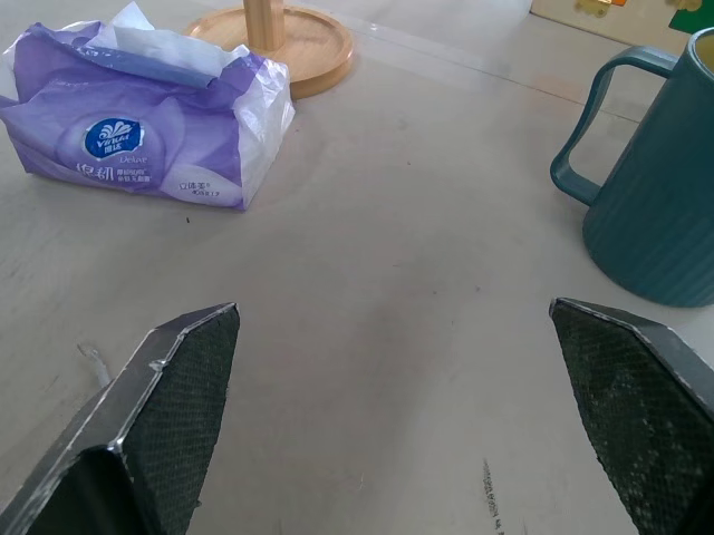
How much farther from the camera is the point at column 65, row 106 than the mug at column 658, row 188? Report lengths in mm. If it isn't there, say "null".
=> 29
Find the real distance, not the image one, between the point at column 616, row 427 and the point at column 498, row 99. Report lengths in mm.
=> 263
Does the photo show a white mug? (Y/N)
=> N.
